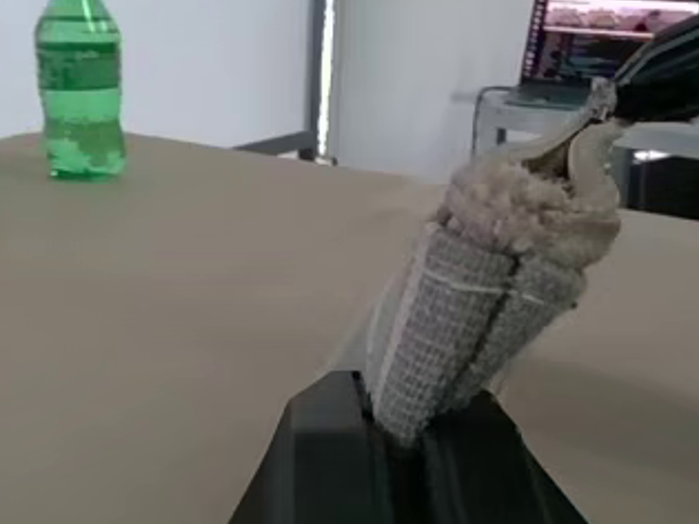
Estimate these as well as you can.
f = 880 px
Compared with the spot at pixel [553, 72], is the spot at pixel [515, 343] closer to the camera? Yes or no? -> yes
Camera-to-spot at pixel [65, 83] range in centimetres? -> About 65.1 cm.
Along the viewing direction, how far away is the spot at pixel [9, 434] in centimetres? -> Its depth is about 29.3 cm.
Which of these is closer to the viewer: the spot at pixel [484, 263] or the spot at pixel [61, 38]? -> the spot at pixel [484, 263]
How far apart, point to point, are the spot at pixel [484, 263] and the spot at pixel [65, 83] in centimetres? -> Around 63.3 cm, point to point.
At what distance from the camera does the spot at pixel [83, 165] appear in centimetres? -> The spot at pixel [83, 165] sits about 68.5 cm away.
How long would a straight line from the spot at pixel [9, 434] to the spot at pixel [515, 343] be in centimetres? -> That's roughly 26.0 cm.
